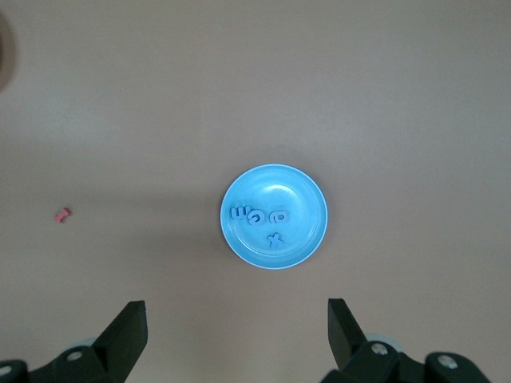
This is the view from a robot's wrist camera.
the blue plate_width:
197 millimetres
